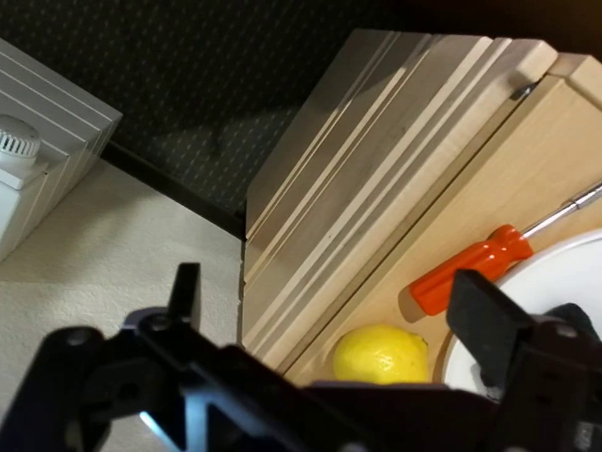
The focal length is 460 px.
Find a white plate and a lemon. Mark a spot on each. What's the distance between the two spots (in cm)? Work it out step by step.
White plate: at (586, 272), depth ≈ 36.1 cm
Lemon: at (379, 352), depth ≈ 34.4 cm
Offset in the image plane ≈ 17.6 cm
Depth offset = 36.1 − 34.4 = 1.7 cm
Straight-line distance = √(offset in the image plane² + depth offset²) = √(17.6² + 1.7²) = 17.7 cm
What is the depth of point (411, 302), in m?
0.381
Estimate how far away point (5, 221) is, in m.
0.501
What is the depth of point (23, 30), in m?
1.000
